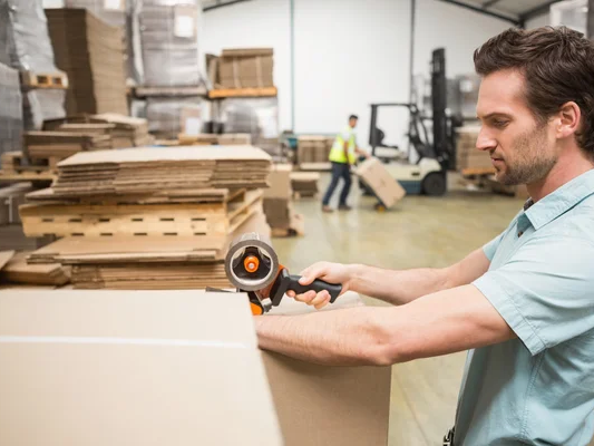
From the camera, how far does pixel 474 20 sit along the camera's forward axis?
17.7 meters

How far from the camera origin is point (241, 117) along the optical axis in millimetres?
8715

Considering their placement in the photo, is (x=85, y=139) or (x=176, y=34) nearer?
(x=85, y=139)

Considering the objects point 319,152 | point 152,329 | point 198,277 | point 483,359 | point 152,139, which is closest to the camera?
point 152,329

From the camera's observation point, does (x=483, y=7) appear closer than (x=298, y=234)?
No

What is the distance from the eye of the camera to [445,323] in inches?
46.5

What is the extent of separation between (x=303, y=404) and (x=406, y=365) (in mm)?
2666

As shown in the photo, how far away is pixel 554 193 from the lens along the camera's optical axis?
136 cm

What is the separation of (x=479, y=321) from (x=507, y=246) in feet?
1.49

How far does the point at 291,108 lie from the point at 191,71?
10.0m

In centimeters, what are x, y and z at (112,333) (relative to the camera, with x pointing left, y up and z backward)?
(29, -17, -89)

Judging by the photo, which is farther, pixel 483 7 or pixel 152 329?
pixel 483 7

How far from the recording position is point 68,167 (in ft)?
9.37

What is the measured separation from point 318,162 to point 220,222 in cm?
1248

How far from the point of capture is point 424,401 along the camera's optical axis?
3.30 metres

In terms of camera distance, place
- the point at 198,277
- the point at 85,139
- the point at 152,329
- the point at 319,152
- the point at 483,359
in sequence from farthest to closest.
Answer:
the point at 319,152
the point at 85,139
the point at 198,277
the point at 483,359
the point at 152,329

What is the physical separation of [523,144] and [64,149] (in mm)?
3477

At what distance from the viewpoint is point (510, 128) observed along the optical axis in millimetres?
1387

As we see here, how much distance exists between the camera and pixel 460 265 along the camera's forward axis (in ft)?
6.15

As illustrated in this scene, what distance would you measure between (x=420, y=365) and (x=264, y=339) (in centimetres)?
279

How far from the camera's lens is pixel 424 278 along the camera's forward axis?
1.88 m

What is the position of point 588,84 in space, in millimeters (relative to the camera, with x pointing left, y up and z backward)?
(-691, 328, -1337)

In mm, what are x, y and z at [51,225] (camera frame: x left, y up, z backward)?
(1280, -15, -3008)
